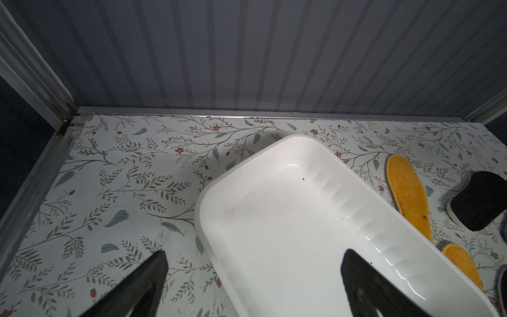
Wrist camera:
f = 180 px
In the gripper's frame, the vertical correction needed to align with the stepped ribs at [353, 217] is 0.139 m down.
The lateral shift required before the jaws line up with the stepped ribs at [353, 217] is 0.176 m right.
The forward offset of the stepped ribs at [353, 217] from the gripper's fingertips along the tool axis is 0.173 m.
